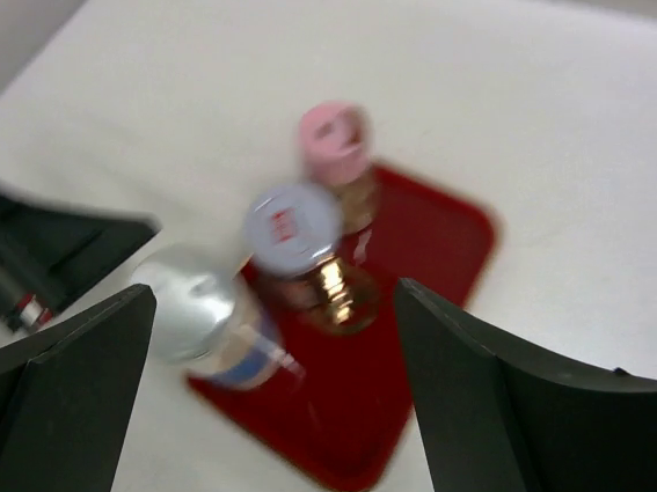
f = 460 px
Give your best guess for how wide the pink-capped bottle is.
4.7 cm
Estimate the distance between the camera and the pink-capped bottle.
30.5 cm
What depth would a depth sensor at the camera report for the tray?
33.0 cm
